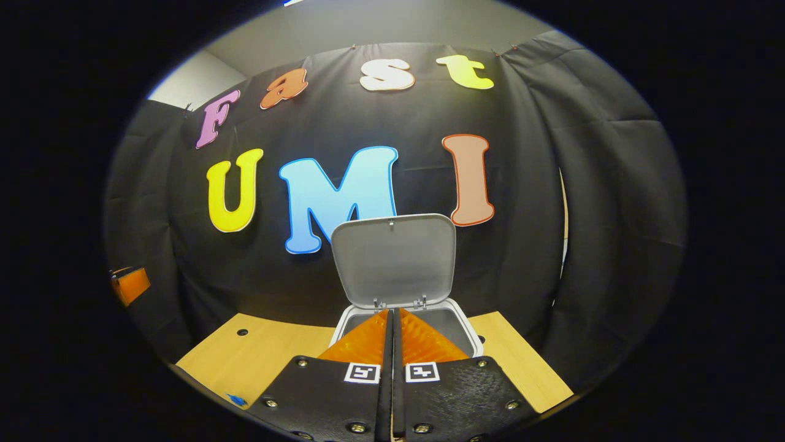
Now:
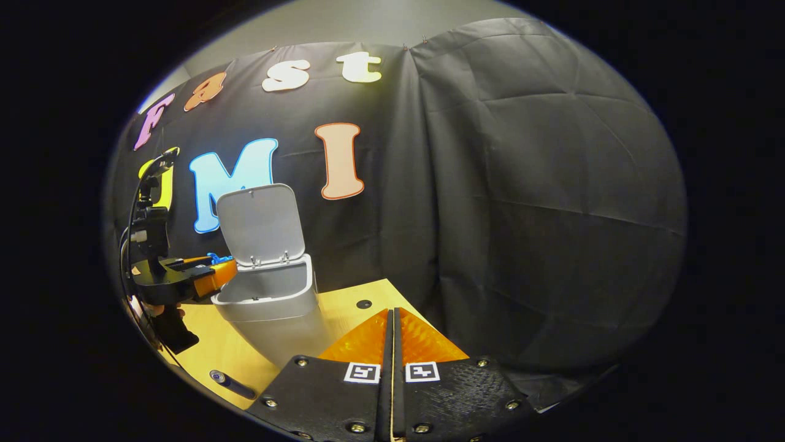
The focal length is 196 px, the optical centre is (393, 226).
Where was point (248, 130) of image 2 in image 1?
[355, 135]
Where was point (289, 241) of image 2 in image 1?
[431, 283]
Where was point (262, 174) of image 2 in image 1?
[380, 190]
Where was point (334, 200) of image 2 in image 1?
[463, 226]
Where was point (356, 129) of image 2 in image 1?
[484, 143]
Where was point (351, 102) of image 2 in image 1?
[472, 110]
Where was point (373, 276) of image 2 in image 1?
[487, 309]
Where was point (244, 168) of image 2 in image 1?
[355, 181]
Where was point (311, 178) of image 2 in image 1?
[438, 199]
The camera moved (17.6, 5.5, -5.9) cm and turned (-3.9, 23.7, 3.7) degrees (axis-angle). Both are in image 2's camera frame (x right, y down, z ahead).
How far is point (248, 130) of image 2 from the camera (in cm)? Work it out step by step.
In image 1: (355, 135)
Lens distortion: too large to triangulate
Depth ≈ 45.8 cm
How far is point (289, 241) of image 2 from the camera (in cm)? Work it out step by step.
In image 1: (431, 283)
Lens distortion: too large to triangulate
Depth ≈ 40.5 cm
